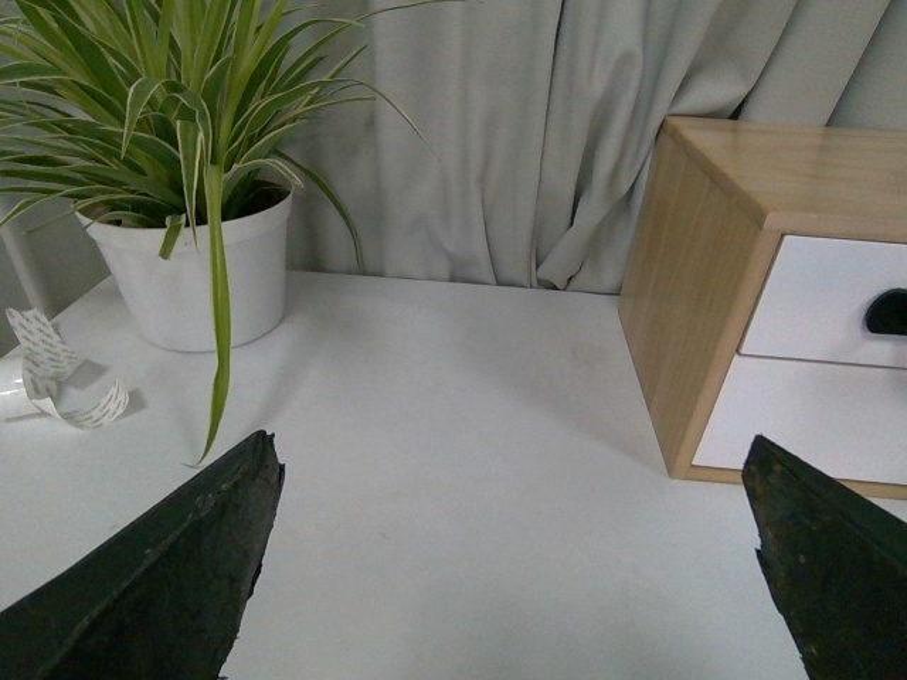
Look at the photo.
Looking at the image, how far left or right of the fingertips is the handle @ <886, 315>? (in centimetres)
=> 23.9 cm right.
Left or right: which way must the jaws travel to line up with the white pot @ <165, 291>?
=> Left.
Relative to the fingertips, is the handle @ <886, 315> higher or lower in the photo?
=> Higher.
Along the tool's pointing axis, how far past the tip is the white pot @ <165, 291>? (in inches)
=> 13.7 in.
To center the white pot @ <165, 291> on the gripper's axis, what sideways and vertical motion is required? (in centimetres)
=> 24.8 cm left; 12.5 cm down.
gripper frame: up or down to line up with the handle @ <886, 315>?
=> Down.
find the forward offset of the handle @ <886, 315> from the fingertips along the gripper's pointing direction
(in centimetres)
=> 20.9 cm.
